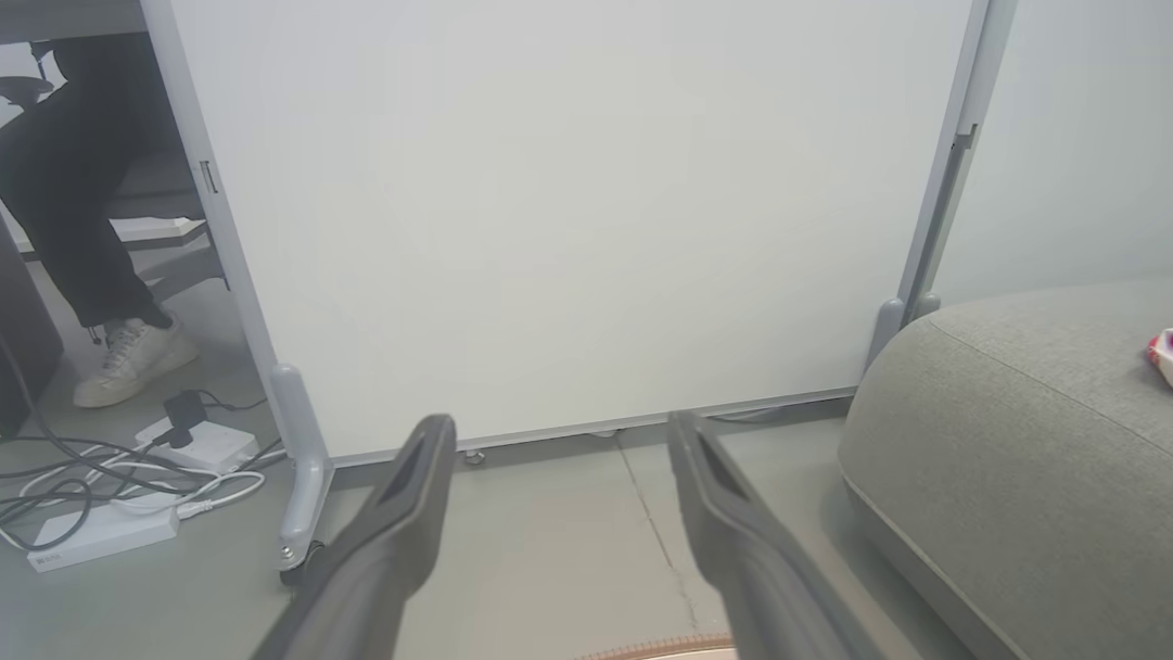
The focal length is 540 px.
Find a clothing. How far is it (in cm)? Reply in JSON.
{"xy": [62, 153], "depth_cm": 90.8}
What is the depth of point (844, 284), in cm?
83.8
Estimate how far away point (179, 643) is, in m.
0.607
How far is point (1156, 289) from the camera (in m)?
0.539
